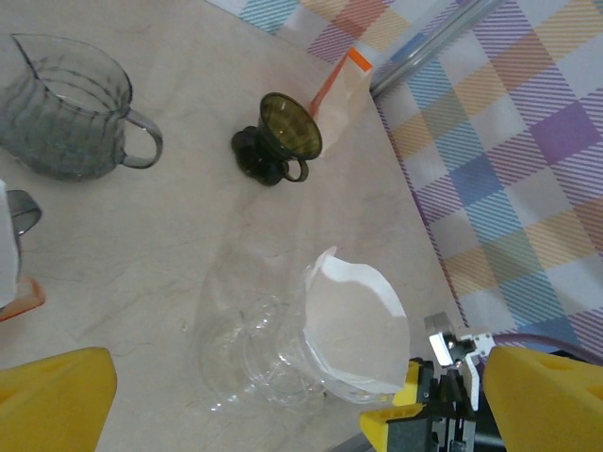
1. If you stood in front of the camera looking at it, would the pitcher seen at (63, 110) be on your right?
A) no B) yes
B)
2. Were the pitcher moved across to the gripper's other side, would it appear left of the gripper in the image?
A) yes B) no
B)
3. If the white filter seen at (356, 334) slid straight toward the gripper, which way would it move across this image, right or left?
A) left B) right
A)
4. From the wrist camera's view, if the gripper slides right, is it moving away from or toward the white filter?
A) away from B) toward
B)
